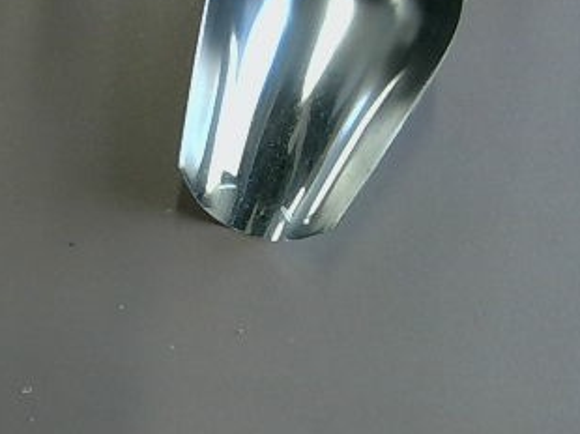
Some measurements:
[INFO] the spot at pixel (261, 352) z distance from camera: 35.3cm
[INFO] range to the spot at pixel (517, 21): 38.0cm
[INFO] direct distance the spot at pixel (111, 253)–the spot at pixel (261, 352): 7.3cm
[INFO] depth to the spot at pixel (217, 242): 35.7cm
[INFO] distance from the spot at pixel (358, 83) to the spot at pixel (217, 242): 8.5cm
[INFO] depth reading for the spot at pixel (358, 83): 34.4cm
